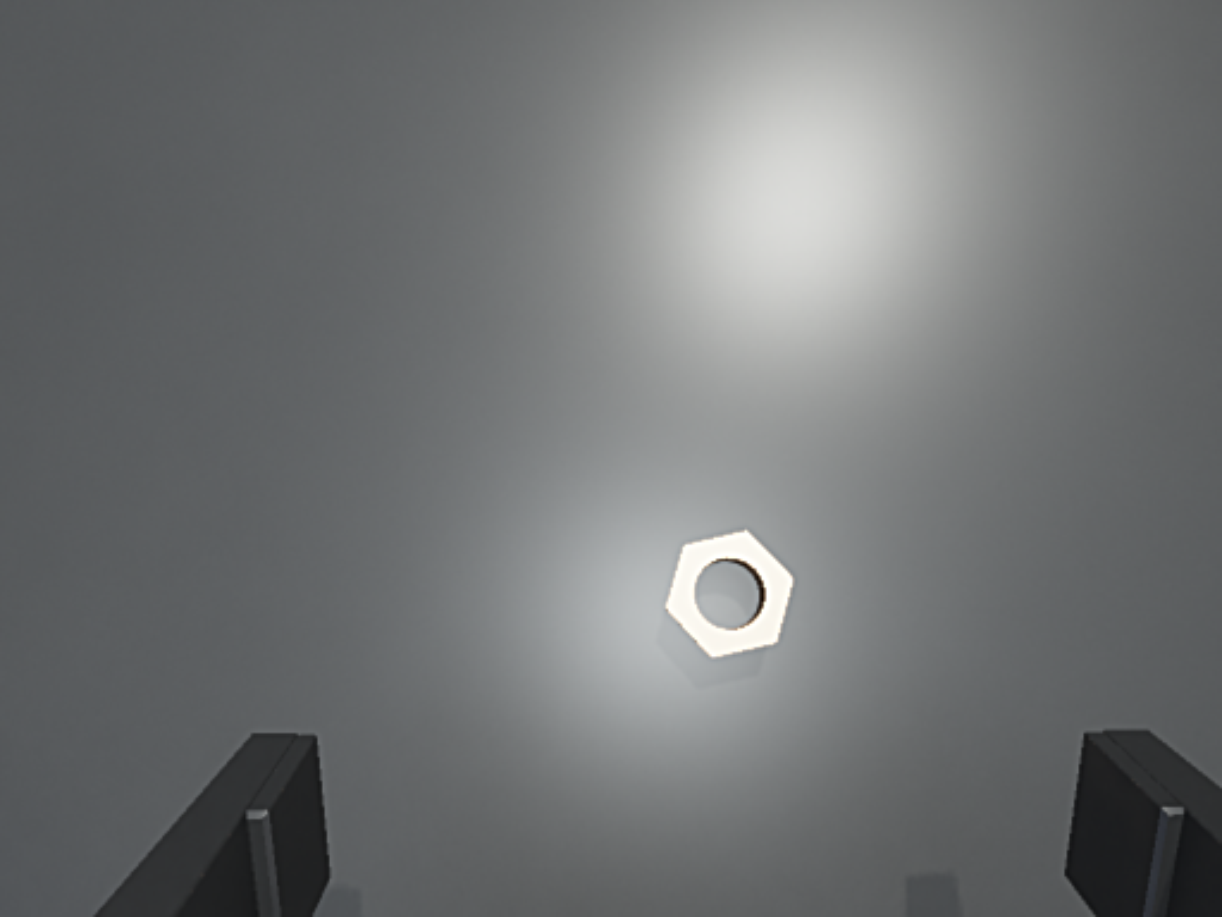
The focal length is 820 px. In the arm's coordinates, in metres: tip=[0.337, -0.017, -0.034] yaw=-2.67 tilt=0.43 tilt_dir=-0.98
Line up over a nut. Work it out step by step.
Nut: at (769, 583)
Where the gripper would land: (685, 747)
Error right in the picture ≈ 0.015 m
Error up in the picture ≈ 0.029 m
Picture right, in the arm's axes = (cos(yaw), sin(yaw)) = (cos(-2.67), sin(-2.67)) = (-0.891, -0.454)
Picture up, in the arm's axes = (-sin(yaw), cos(yaw)) = (0.454, -0.891)
Move = error right × picture right + error up × picture up = 0.015 × (-0.891, -0.454) + 0.029 × (0.454, -0.891) = (0.000, -0.033) m
Goal = tip + move = (0.337, -0.017) + (0.000, -0.033) = (0.337, -0.050) m
Distance to move = √(0.000² + (-0.033)²) = 0.033 m
Lined up before moving (within 0.02 m)? 0.033 ≥ 0.02, so no
